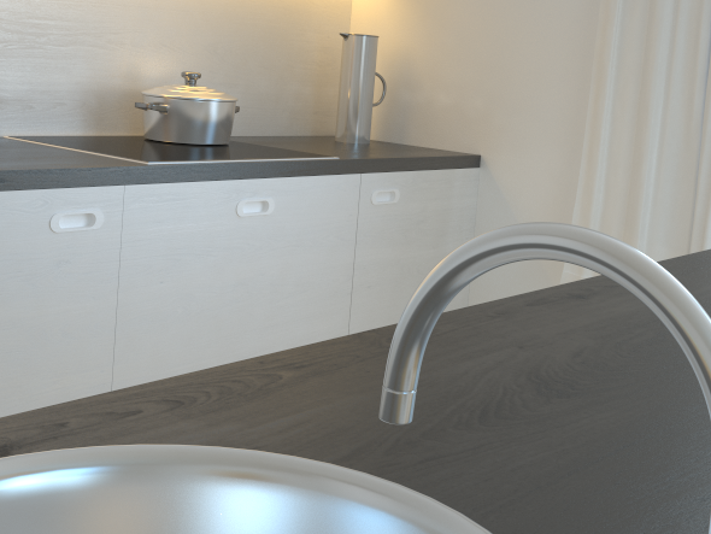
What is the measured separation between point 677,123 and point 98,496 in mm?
2461

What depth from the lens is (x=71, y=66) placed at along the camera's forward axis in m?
2.85

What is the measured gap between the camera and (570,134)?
125 inches

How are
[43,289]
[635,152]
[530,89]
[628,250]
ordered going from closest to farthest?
[628,250], [43,289], [635,152], [530,89]

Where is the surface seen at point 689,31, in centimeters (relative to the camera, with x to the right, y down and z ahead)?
(92, -64, 283)

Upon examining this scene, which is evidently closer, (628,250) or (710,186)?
(628,250)

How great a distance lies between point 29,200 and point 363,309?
1149 millimetres

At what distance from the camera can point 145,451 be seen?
72cm

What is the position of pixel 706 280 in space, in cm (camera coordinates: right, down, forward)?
(50, 2, 149)

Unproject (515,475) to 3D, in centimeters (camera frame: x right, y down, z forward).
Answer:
(11, 14, 73)

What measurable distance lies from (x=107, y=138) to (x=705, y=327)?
8.86 ft

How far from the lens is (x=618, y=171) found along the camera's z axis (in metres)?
3.00

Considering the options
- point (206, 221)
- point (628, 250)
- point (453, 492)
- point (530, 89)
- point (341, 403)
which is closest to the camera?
point (628, 250)

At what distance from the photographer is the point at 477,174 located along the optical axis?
339cm

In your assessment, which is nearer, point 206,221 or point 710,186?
point 206,221

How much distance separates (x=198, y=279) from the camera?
2.54 metres

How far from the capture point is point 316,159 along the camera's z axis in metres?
2.80

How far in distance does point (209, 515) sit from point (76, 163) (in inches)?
67.0

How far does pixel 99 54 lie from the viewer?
291cm

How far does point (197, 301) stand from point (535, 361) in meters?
1.63

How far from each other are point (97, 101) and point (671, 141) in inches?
62.4

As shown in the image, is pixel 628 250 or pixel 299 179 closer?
pixel 628 250

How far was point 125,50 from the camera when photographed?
117 inches
